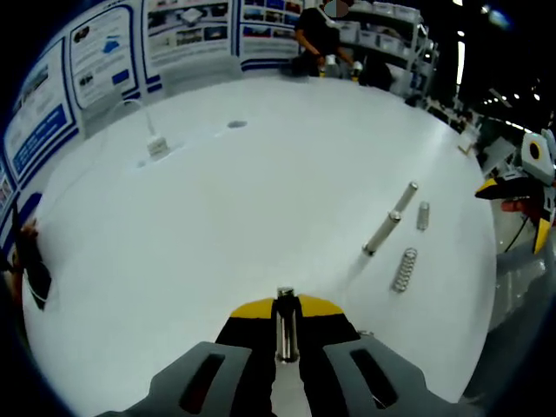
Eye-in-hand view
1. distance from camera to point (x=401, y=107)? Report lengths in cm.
77.9
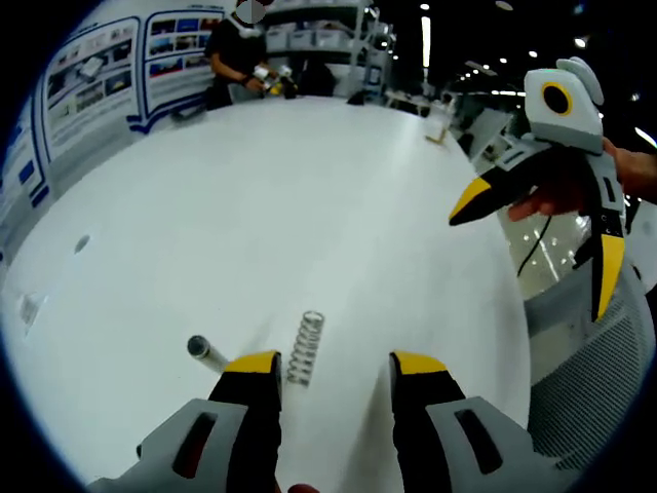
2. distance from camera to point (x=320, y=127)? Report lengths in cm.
55.0
